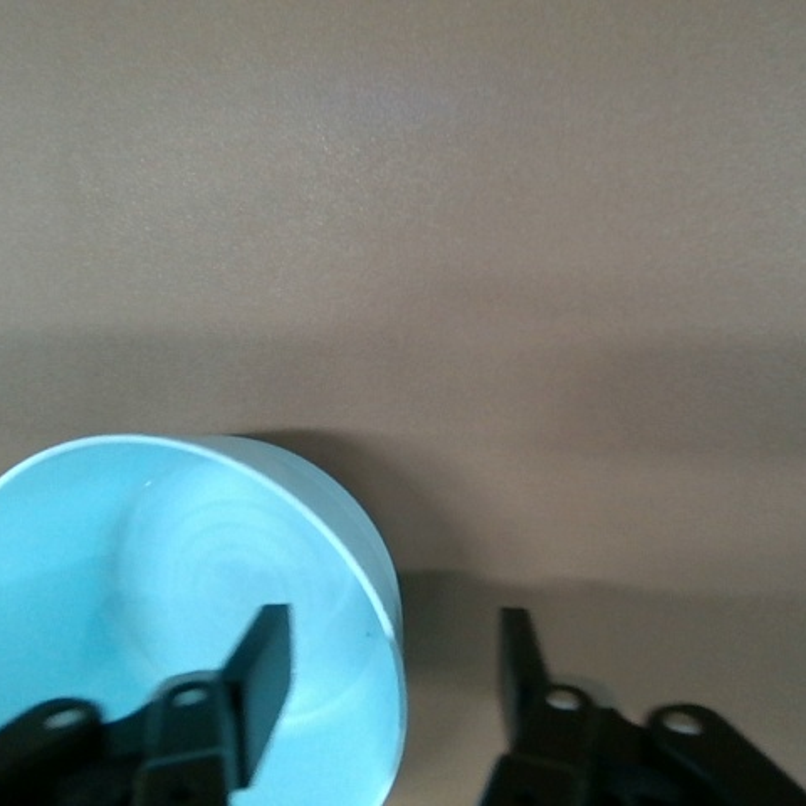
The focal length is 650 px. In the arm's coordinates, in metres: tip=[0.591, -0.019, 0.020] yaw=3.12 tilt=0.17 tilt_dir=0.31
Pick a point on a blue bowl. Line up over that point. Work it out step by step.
Blue bowl: at (101, 571)
Going straight down, the gripper lands at: (415, 600)
Error right in the picture: about -0.093 m
Error up in the picture: about 0.006 m
Picture right, in the arm's axes = (cos(yaw), sin(yaw)) = (cos(3.12), sin(3.12)) = (-1.000, 0.022)
Picture up, in the arm's axes = (-sin(yaw), cos(yaw)) = (-0.022, -1.000)
Move = error right * picture right + error up * picture up = -0.093 * (-1.000, 0.022) + 0.006 * (-0.022, -1.000) = (0.093, -0.008) m
Goal = tip + move = (0.591, -0.019) + (0.093, -0.008) = (0.684, -0.027) m
Distance to move = sqrt(0.093^2 + (-0.008)^2) = 0.093 m
Already lined up (within 0.02 m)? 0.093 >= 0.02, so no
